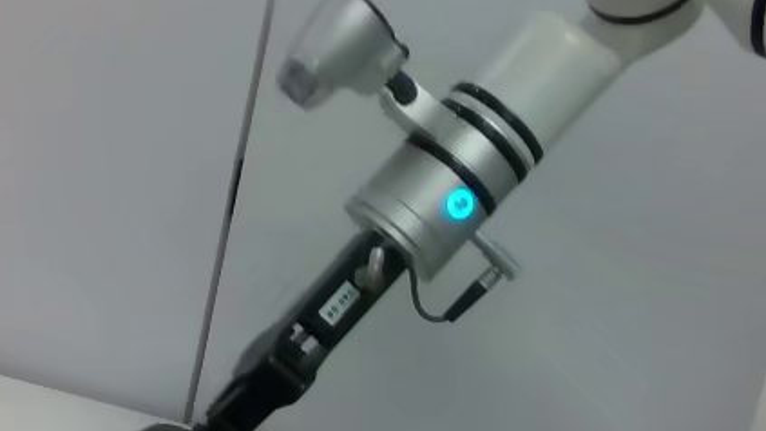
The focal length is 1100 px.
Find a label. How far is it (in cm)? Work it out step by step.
Location: (334, 308)
Edges: (324, 320), (353, 288)
Apparent span = √((353 − 324)² + (320 − 288)²) = 43 px
True span ≈ 1.9 cm
Distance = focal length × true span / apparent span = 1100 × 1.9 / 43 = 48.6 cm
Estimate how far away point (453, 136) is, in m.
0.49
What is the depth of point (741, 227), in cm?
72.7
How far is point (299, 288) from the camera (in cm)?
78.3
